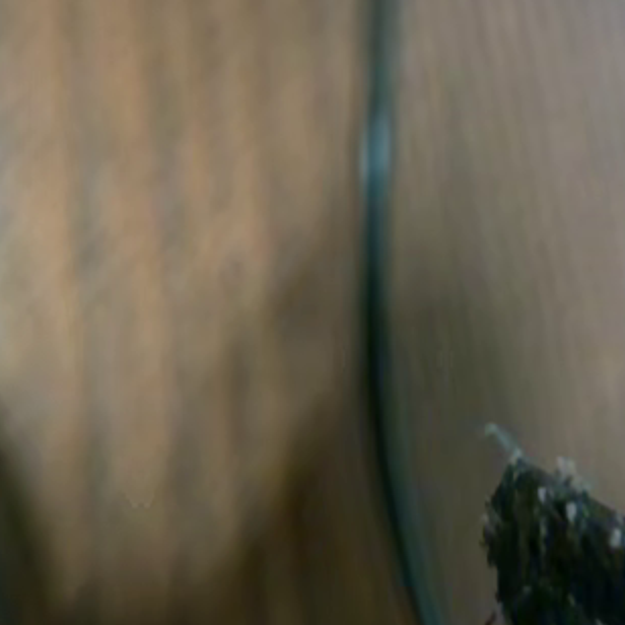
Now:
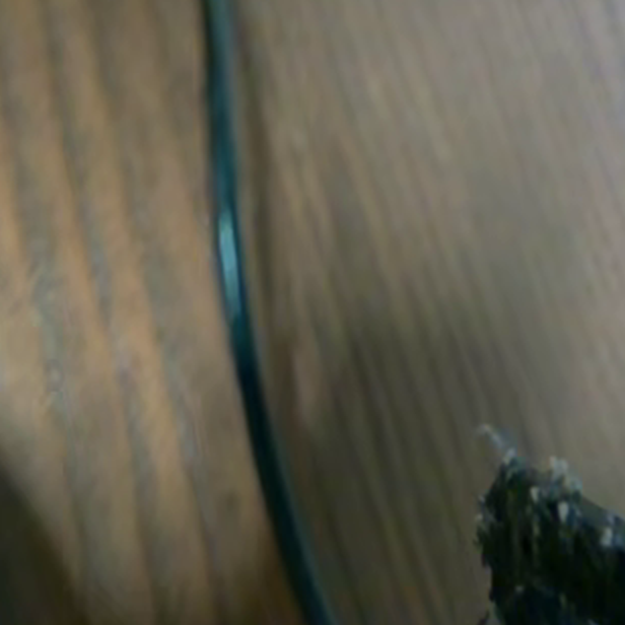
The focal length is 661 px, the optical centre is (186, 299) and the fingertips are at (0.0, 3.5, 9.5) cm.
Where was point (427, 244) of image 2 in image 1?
[523, 191]
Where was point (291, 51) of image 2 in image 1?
out of view
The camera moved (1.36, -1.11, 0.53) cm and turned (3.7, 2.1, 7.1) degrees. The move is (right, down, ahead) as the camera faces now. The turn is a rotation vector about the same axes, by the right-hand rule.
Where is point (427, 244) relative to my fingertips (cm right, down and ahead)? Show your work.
Same point in image 1: (523, 191)
Lens distortion: small
Without the rotation = (523, 191) rotated by (-3.7, -2.1, -7.1) degrees = (477, 198)
Shift in x = 477 - 427 = 50 px
Pixels from centre = 477 - 186 = 291 px
Depth = (focal length * move right - pixels from centre * move ahead) / shift = (661 * 1.36 - 291 * 0.53) / 50 = (898.96 - 154.23) / 50 = 744.73 / 50 = 14.9 cm
Right of the camera = (x - centre x) * depth / focal length = (427 - 186) * 14.9 / 661 = 5.4 cm
Down from the camera = (y - centre y) * depth / focal length = (244 - 299) * 14.9 / 661 = -1.2 cm
From the fingertips = (right, down, depth) - fingertips = (5.4, -1.2, 14.9) - (0.0, 3.5, 9.5) = (5.4, -4.7, 5.4) cm
Between the fingers? no
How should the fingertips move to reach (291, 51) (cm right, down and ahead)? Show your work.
Same point in image 1: out of view, so can't triangulate
Depth ~ 14.1 cm
Right of the camera = (x - centre x) * depth / focal length = (291 - 186) * 14.1 / 661 = 2.2 cm
Down from the camera = (y - centre y) * depth / focal length = (51 - 299) * 14.1 / 661 = -5.3 cm
From the fingertips = (right, down, depth) - fingertips = (2.2, -5.3, 14.1) - (0.0, 3.5, 9.5) = (2.2, -8.8, 4.6) cm
Between the fingers? no
